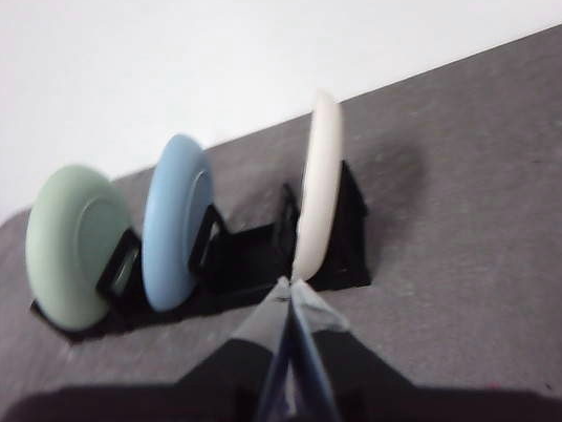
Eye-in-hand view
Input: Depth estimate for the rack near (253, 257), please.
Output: 22.8 inches
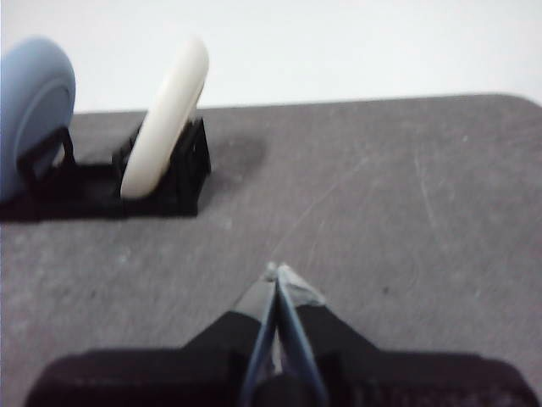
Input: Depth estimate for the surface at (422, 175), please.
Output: 18.8 inches
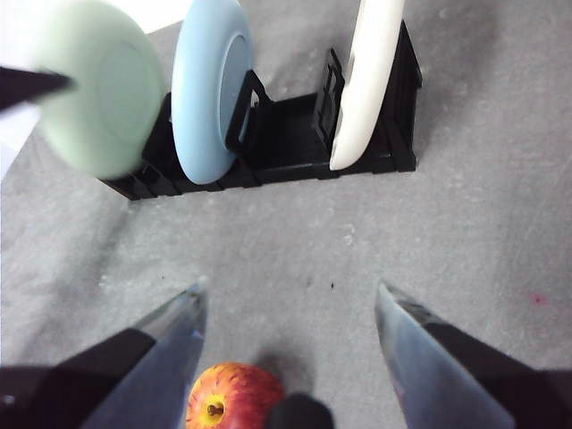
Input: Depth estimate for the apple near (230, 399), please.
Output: 11.4 inches
